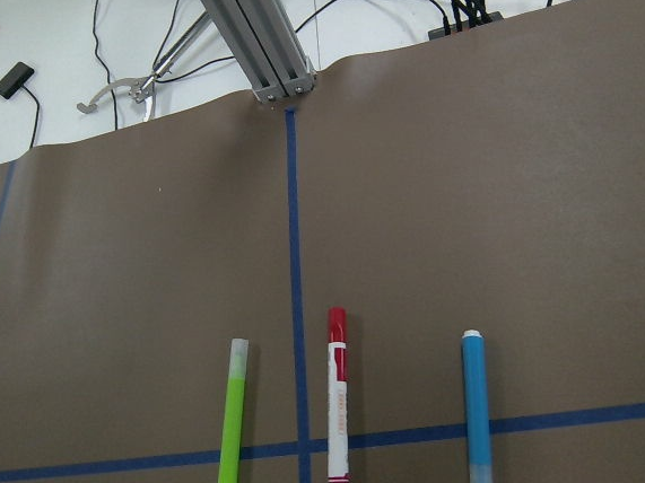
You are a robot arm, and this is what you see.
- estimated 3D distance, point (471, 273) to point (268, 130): 28.0 cm
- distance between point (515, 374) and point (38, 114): 89.3 cm
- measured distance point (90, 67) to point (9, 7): 37.9 cm
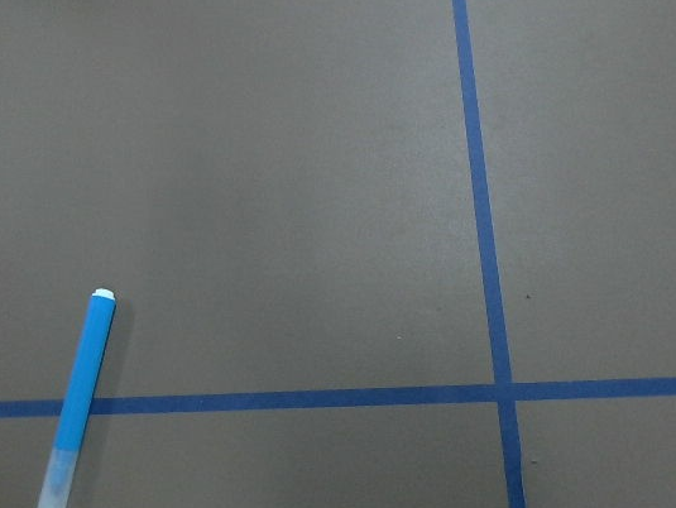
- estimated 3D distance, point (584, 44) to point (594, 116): 6.3 cm
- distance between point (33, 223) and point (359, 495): 29.1 cm
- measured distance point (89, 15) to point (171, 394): 32.8 cm
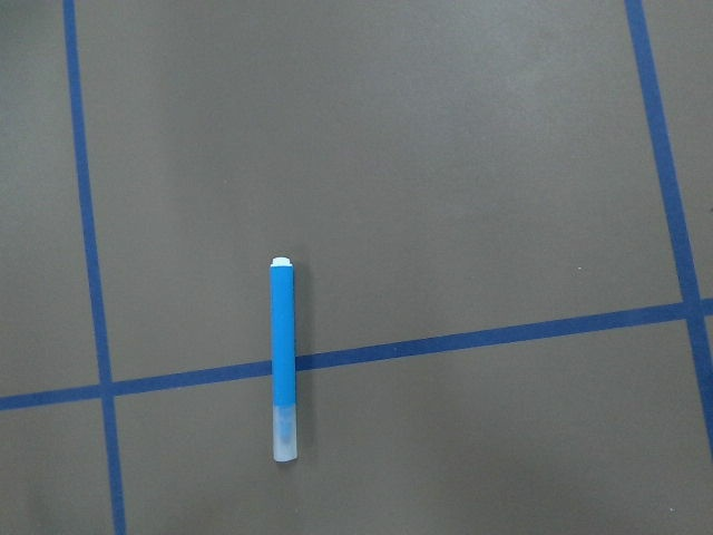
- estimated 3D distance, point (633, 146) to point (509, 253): 9.9 cm
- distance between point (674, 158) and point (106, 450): 42.4 cm
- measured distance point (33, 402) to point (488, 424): 32.7 cm
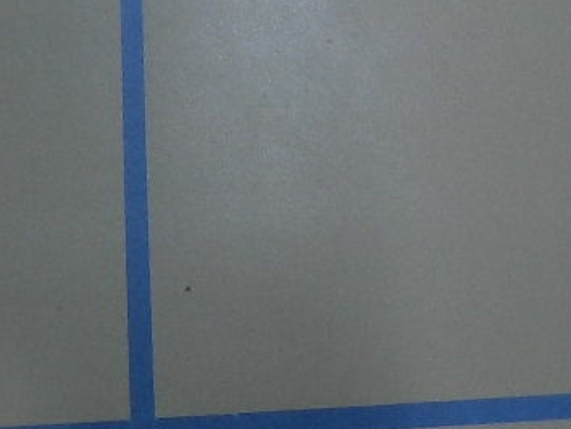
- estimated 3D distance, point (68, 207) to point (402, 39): 17.0 cm
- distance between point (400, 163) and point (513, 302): 7.6 cm
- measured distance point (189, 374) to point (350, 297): 7.5 cm
